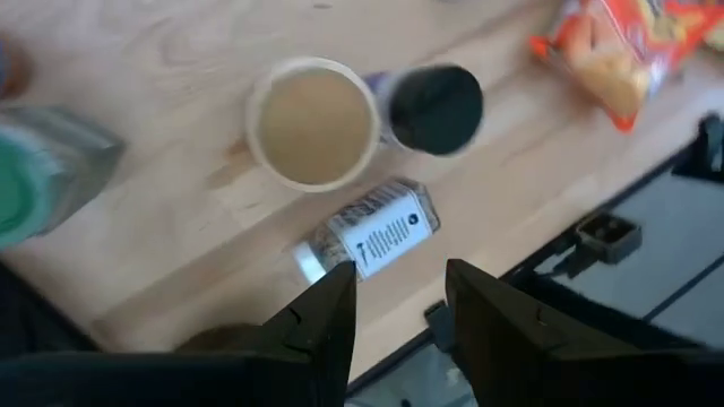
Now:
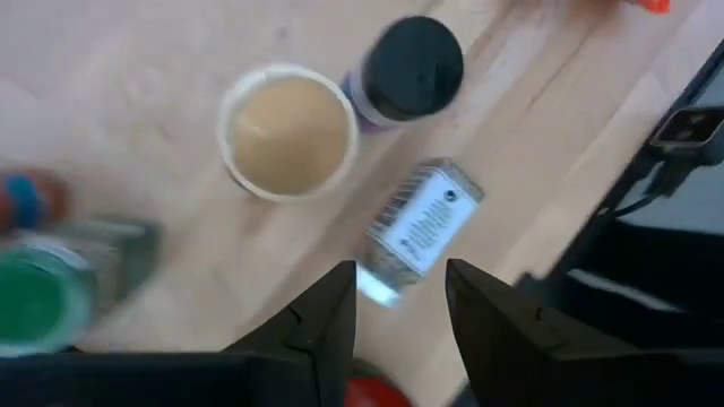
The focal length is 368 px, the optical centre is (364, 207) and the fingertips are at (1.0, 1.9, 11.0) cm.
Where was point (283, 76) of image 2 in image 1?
[331, 70]
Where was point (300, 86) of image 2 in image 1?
[342, 85]
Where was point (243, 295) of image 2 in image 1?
[186, 242]
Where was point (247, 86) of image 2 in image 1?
[297, 65]
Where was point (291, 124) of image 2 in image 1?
[321, 115]
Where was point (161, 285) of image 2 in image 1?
[103, 201]
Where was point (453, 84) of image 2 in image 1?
[466, 136]
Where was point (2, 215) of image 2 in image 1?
out of view
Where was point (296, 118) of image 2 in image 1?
[328, 111]
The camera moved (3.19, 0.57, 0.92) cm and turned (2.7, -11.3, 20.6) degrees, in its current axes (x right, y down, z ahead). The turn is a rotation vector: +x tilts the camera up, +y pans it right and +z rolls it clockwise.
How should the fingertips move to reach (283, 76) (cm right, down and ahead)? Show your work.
In image 1: (331, 70)
Lens distortion: small
Corrected for the turn = (331, 70) rotated by (-2.7, 11.3, -20.6) degrees = (360, 97)
Disparity in x = 360 - 283 = 77 px
Pixels from centre = 360 - 364 = -4 px
Depth = (focal length * move right - pixels from centre * move ahead) / disparity = (368 * 3.19 - (-4) * 0.92) / 77 = (1173.92 - (-3.68)) / 77 = 1177.6 / 77 = 15.3 cm
Right of the camera = (x - centre x) * depth / focal length = (283 - 364) * 15.3 / 368 = -3.4 cm
Down from the camera = (y - centre y) * depth / focal length = (76 - 207) * 15.3 / 368 = -5.4 cm
Offset = (right, down, depth) - fingertips = (-3.4, -5.4, 15.3) - (1.0, 1.9, 11.0) = (-4.4, -7.3, 4.3) cm
Between the fingers? no
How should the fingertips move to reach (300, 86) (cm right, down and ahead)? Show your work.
In image 1: (342, 85)
Lens distortion: small
Corrected for the turn = (342, 85) rotated by (-2.7, 11.3, -20.6) degrees = (375, 106)
Disparity in x = 375 - 300 = 75 px
Pixels from centre = 375 - 364 = 11 px
Depth = (focal length * move right - pixels from centre * move ahead) / disparity = (368 * 3.19 - 11 * 0.92) / 75 = (1173.92 - 10.12) / 75 = 1163.8 / 75 = 15.5 cm
Right of the camera = (x - centre x) * depth / focal length = (300 - 364) * 15.5 / 368 = -2.7 cm
Down from the camera = (y - centre y) * depth / focal length = (86 - 207) * 15.5 / 368 = -5.1 cm
Offset = (right, down, depth) - fingertips = (-2.7, -5.1, 15.5) - (1.0, 1.9, 11.0) = (-3.7, -7.0, 4.5) cm
Between the fingers? no
